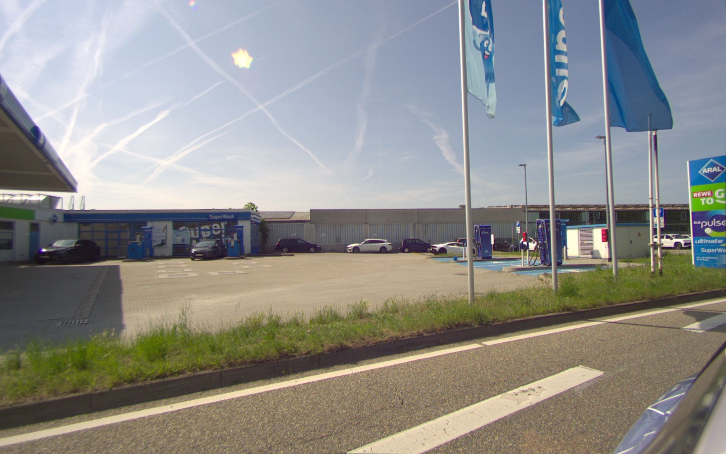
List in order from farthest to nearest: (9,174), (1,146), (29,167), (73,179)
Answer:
(73,179), (9,174), (29,167), (1,146)

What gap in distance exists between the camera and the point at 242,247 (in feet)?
101

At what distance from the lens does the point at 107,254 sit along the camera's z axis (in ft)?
101

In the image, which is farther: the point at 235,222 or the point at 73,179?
the point at 235,222

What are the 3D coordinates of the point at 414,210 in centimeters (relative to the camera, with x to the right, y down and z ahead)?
(636, -136, 4208)

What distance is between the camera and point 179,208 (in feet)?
103

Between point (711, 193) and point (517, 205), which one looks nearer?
point (711, 193)

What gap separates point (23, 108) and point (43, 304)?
6.30 m

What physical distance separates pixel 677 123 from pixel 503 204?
4286cm

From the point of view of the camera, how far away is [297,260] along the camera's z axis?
26523mm

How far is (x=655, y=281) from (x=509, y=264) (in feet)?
41.5

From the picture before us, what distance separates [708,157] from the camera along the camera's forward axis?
12834 mm

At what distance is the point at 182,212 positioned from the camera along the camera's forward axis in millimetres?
31407

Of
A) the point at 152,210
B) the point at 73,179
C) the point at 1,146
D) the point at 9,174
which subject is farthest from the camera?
the point at 152,210

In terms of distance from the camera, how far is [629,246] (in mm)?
20786

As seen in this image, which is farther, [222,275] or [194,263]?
[194,263]

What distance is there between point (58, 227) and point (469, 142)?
34271mm

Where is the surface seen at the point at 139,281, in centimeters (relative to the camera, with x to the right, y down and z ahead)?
(-862, 223, 1482)

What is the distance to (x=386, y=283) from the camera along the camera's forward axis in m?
13.4

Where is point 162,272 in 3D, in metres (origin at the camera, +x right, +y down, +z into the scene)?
(-9.40, 2.32, 18.02)

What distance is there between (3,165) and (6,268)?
291 inches

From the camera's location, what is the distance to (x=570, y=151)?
8.44 m

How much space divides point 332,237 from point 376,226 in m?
4.95
